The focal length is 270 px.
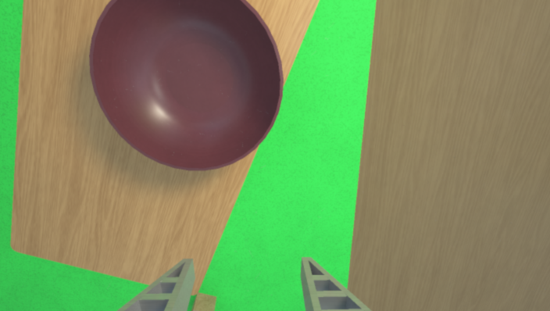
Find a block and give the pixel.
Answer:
(202, 310)

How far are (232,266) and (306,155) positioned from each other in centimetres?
20.7

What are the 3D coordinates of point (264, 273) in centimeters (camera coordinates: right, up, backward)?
(-1.7, -18.2, -40.6)

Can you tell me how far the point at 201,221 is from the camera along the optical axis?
1.195 ft

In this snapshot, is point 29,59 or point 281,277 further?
point 281,277

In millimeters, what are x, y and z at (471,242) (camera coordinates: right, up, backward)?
(1042, -468, -1435)

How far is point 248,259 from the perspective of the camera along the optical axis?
395mm

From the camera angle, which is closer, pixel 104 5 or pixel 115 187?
pixel 104 5

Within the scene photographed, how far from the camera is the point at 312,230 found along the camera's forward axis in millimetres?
382

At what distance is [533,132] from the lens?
1221 mm

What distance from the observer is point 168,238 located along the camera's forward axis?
372 millimetres

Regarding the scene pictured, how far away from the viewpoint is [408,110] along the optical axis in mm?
1150

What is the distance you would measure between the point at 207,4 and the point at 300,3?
0.306 feet

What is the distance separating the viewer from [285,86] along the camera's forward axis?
30.7cm

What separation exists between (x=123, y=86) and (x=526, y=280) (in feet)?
7.277

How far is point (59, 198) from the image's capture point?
1.113 ft

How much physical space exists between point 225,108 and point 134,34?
0.361 feet

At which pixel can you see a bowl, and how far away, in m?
(186, 71), 0.290 m

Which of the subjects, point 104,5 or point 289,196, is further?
point 289,196
